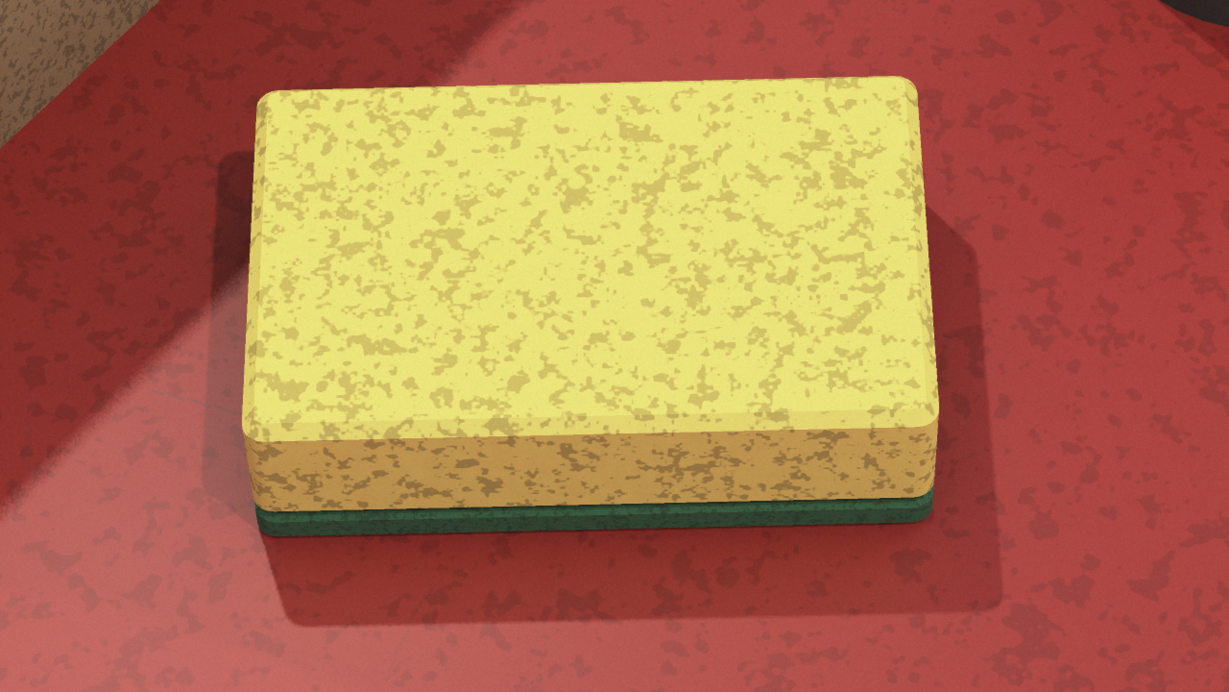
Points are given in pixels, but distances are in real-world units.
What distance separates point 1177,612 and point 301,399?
140 mm

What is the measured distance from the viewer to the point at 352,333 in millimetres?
665

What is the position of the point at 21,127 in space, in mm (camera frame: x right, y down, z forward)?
(-101, -37, 728)

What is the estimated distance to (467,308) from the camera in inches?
26.26

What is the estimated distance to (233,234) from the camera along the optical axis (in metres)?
0.713

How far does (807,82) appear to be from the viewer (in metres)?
0.692

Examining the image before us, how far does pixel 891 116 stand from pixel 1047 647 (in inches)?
3.53

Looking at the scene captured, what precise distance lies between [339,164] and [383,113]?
0.041 feet

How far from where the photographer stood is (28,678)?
663 mm

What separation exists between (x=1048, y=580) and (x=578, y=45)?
0.133 m

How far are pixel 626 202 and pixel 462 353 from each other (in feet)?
0.127

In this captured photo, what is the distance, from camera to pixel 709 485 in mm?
667

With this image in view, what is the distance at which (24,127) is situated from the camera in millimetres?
728

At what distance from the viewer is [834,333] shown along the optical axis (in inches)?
26.09

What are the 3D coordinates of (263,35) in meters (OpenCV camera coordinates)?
(-0.060, -0.054, 0.739)

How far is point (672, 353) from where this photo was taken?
0.661 meters

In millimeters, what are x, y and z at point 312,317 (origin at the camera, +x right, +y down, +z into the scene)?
(-47, -4, 667)
